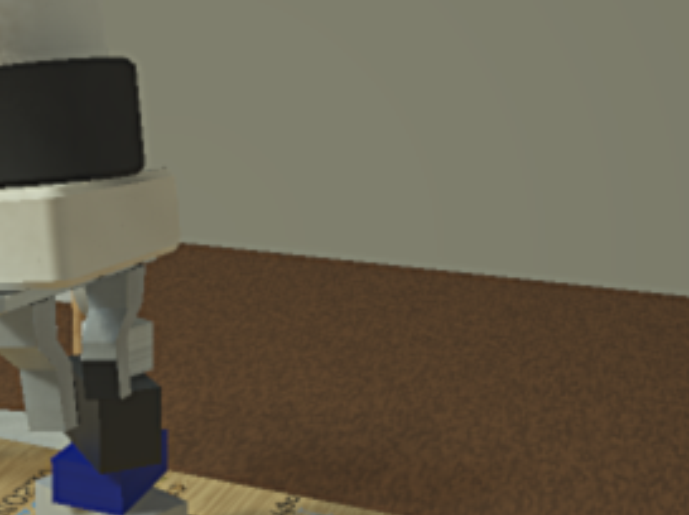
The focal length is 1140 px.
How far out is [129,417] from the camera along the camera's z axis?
26.05 inches

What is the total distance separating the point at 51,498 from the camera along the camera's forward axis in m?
0.704

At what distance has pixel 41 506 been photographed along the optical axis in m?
0.713

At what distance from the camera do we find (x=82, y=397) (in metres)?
0.675

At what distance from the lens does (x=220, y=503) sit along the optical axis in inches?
32.40
